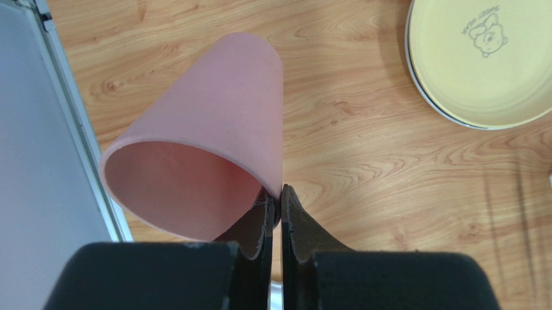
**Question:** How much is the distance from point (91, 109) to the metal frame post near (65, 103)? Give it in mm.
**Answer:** 63

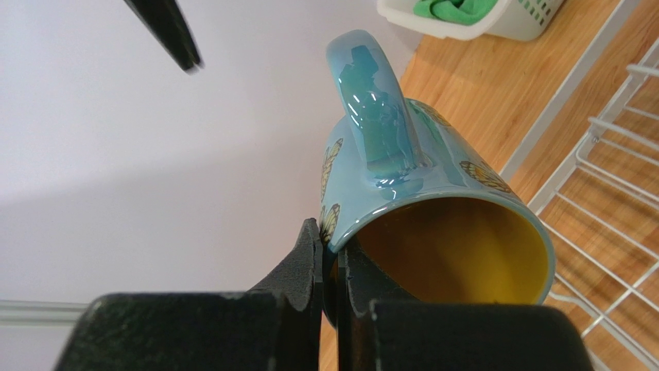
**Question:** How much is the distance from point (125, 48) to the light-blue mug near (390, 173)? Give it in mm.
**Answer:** 499

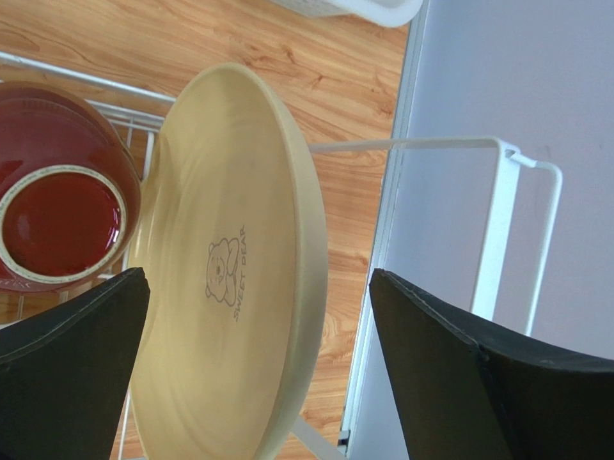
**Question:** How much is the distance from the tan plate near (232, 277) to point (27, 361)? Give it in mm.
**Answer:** 132

